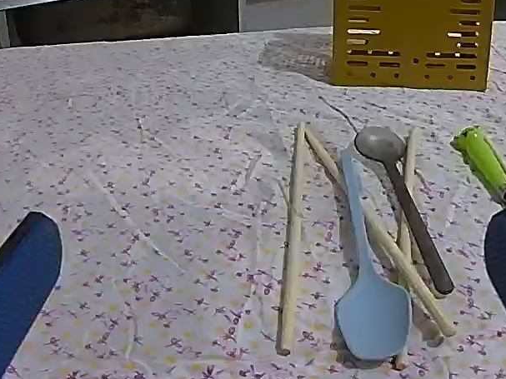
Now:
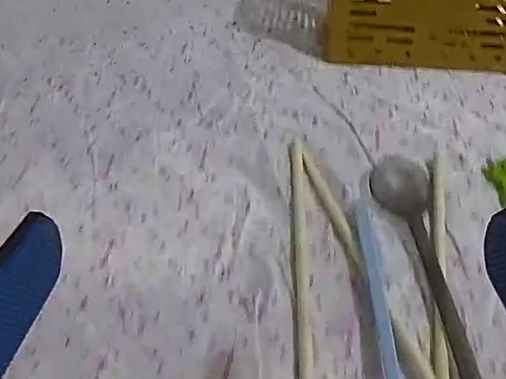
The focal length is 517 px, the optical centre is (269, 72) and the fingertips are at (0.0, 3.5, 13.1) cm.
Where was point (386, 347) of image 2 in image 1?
[358, 231]
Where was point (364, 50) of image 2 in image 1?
[361, 73]
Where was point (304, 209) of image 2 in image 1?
[303, 159]
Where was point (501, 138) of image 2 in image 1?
[469, 125]
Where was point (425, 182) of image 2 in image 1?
[400, 142]
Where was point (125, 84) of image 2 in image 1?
[170, 92]
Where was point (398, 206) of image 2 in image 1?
[376, 155]
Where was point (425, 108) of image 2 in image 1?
[408, 109]
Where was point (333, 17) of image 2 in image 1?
[335, 49]
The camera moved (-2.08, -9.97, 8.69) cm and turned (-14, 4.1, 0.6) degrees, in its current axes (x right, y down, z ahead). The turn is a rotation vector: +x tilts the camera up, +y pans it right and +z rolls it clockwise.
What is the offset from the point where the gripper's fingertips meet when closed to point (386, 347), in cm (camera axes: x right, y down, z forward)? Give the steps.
Match in image 1: (358, 231)
Lens distortion: too large to triangulate
Estimated depth ≈ 19.1 cm
Right of the camera ≈ 4.9 cm
Down from the camera ≈ 11.6 cm
From the fingertips = (right, down, depth) − fingertips = (4.9, 11.6, 19.1) − (0.0, 3.5, 13.1) = (4.9, 8.1, 6.0) cm
Between the fingers? no
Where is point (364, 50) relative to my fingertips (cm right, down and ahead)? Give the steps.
Match in image 1: (361, 73)
Lens distortion: small
With the camera's turn undone = (361, 73) rotated by (14, -4.1, -0.6) degrees = (325, -56)
Shift in y = -56 − 50 = -106 px
Pixels from centre = -56 − 72 = -128 px
Depth = (focal length × move down − pixels from centre × move ahead) / shift = (517 × (-9.97) − (-128) × 8.69) / (-106) = (-5154.49 − (-1112.32)) / (-106) = -4042.17 / (-106) = 38.1 cm
Right of the camera = (x − centre x) × depth / focal length = (364 − 269) × 38.1 / 517 = 7.0 cm
Down from the camera = (y − centre y) × depth / focal length = (50 − 72) × 38.1 / 517 = -1.6 cm
From the fingertips = (right, down, depth) − fingertips = (7.0, -1.6, 38.1) − (0.0, 3.5, 13.1) = (7.0, -5.1, 25.0) cm
Between the fingers? no
